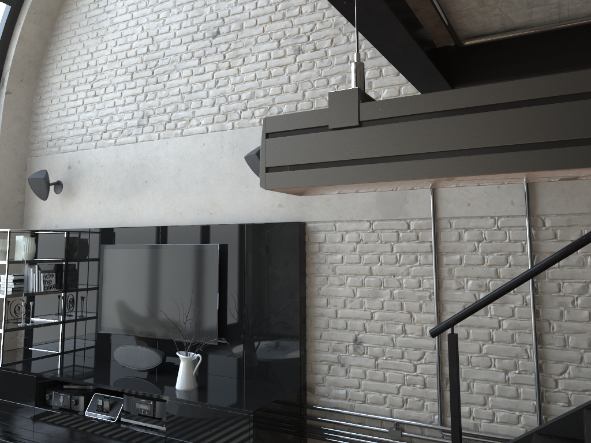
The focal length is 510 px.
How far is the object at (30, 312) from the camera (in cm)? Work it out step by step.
Edges: (31, 301), (29, 323)
True size ≈ 19.9 cm
Size in the image = √((31 − 29)² + (323 − 301)²) = 22 px
Depth = focal length × true size / size in the image = 510 × 19.9 / 22 = 461.3 cm
